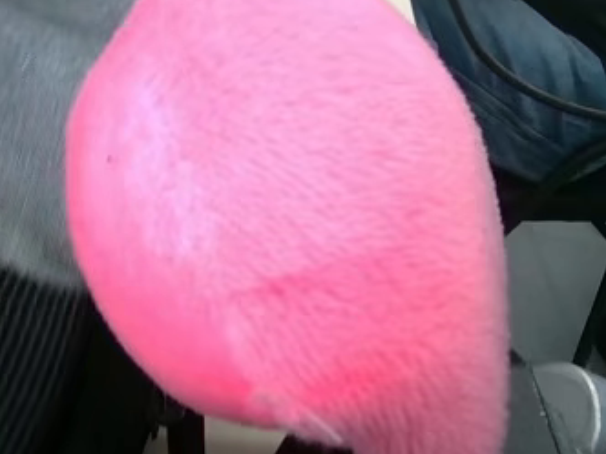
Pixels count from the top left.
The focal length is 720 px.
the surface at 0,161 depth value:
11.2 cm
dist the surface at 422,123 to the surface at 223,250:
2.0 cm
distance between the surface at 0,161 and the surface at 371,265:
7.5 cm
